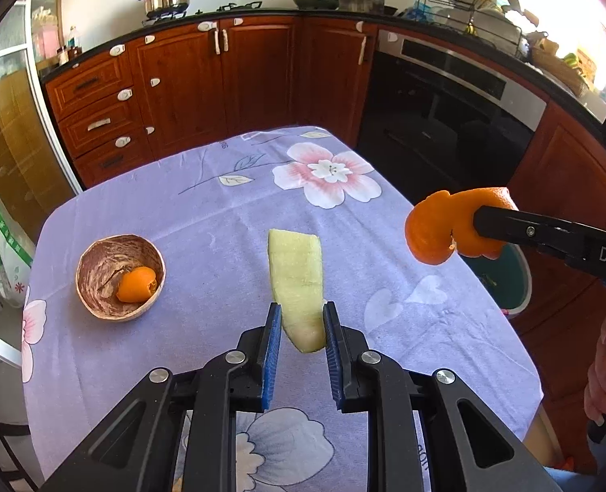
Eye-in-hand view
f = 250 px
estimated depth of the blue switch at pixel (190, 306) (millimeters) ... no blue switch in this image
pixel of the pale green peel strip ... (297, 286)
